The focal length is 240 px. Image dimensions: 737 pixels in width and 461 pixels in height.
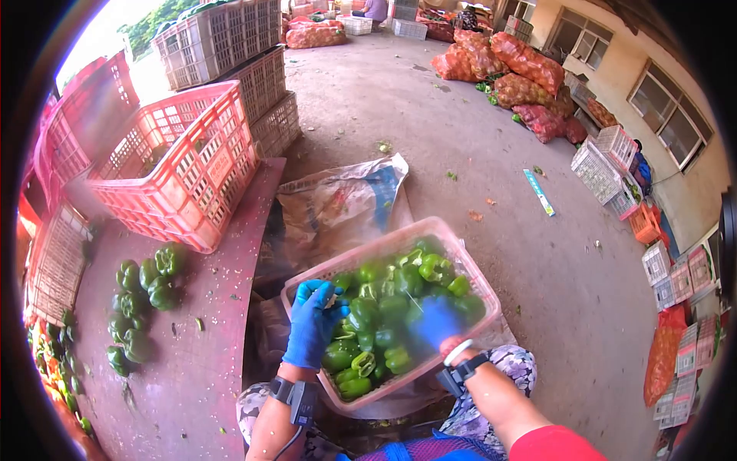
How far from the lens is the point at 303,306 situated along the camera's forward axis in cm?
35.8

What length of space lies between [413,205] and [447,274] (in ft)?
1.61

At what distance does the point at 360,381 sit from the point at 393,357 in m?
0.10

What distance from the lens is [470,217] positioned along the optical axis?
107.9 centimetres

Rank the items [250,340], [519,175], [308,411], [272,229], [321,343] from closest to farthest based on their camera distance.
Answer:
[308,411] < [321,343] < [250,340] < [272,229] < [519,175]

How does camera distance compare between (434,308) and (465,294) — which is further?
(465,294)

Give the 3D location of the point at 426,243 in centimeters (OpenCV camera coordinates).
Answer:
(16.3, -0.9, 75.3)

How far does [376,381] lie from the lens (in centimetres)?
52.8

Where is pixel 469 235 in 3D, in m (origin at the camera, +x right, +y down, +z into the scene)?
(0.430, -0.052, 1.034)

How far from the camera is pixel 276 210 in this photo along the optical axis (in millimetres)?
891

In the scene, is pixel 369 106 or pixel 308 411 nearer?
pixel 308 411

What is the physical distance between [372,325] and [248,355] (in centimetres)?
46.8

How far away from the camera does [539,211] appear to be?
119.6cm

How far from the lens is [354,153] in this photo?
3.844 feet

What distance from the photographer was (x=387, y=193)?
1058mm

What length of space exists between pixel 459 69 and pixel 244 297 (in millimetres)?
2622

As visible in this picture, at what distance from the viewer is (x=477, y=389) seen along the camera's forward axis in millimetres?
331

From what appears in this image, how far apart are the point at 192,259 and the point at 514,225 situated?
1.36 metres

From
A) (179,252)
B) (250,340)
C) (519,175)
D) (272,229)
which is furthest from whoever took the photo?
(519,175)

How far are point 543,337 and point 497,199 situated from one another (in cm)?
76.3

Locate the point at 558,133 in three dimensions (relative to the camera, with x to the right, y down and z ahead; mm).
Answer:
(1931, -1189, 1726)

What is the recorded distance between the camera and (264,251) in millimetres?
813

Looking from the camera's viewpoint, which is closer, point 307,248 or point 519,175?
point 307,248
